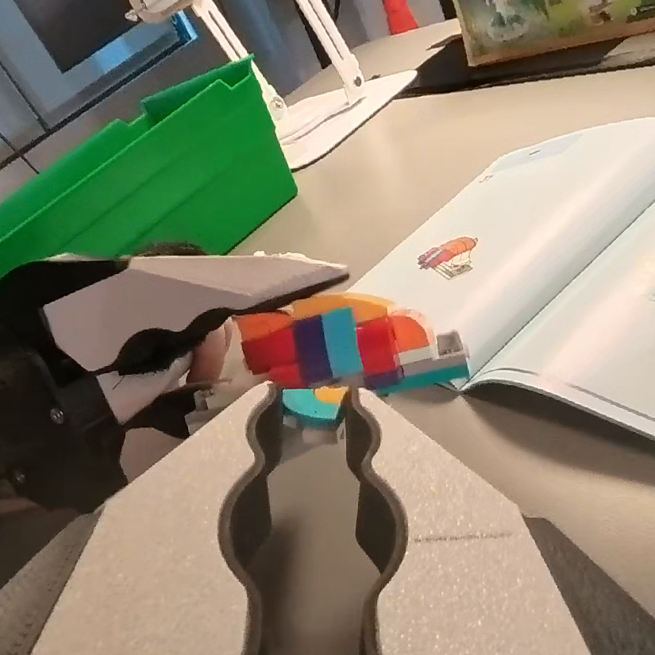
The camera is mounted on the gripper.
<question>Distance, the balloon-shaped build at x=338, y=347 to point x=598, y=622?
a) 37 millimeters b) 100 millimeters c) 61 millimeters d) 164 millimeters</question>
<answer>b</answer>
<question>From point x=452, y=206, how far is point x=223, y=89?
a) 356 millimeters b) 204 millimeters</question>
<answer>b</answer>
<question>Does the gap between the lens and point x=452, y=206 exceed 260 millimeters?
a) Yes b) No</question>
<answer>a</answer>
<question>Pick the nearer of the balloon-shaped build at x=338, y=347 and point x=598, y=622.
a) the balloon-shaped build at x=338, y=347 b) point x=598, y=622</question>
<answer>b</answer>
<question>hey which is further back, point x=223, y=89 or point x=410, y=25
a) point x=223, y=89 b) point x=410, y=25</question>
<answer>b</answer>
